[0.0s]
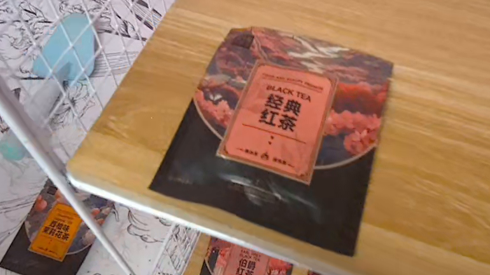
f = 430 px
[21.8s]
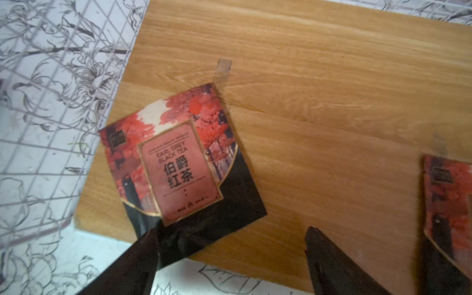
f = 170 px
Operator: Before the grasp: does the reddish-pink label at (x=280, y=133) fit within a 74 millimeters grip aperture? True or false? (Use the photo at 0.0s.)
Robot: True.
